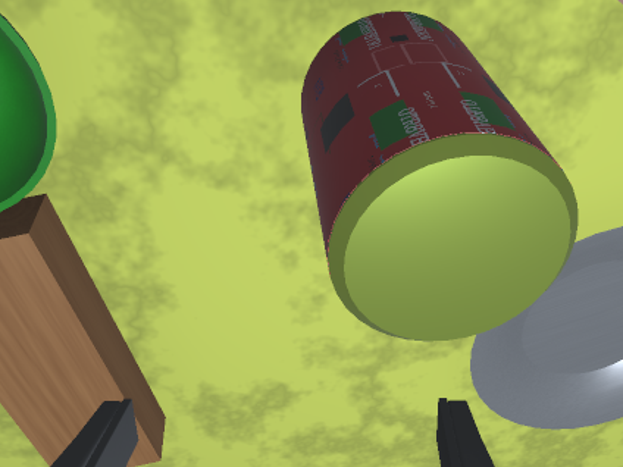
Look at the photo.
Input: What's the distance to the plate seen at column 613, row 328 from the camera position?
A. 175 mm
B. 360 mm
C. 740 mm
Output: B
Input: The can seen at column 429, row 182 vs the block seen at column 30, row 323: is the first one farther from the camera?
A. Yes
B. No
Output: B
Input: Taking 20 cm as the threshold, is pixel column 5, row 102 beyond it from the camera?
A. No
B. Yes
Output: B
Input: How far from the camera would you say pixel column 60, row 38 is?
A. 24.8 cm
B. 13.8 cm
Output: A
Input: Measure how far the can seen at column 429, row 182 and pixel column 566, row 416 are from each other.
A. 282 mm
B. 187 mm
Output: A
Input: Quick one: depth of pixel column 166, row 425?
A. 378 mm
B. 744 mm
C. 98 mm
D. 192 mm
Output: A
